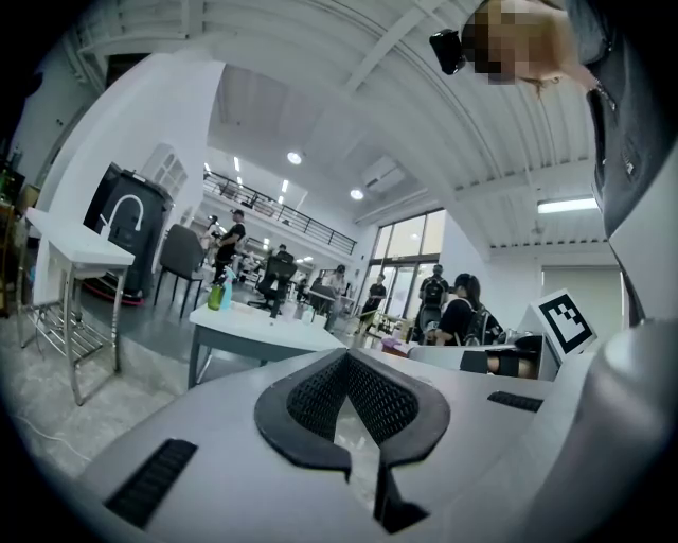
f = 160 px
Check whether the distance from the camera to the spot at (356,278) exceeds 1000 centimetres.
No
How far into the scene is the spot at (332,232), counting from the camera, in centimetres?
~728.6 centimetres
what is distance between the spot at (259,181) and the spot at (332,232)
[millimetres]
~4290 millimetres
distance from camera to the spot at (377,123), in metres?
~1.230 metres
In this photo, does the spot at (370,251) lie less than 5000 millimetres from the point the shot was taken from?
No
